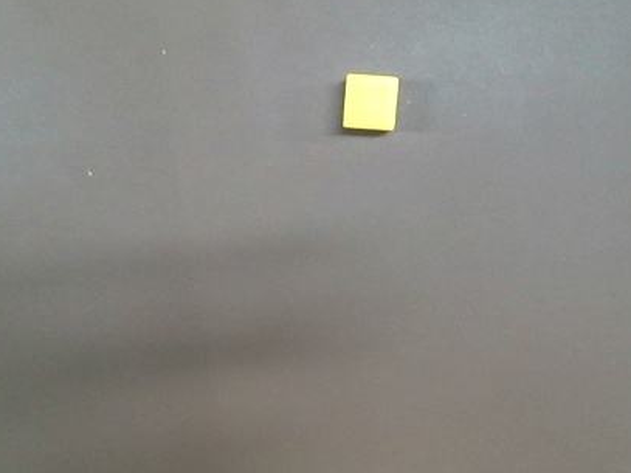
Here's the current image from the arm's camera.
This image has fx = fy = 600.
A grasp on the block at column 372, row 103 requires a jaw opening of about 5.4 cm.
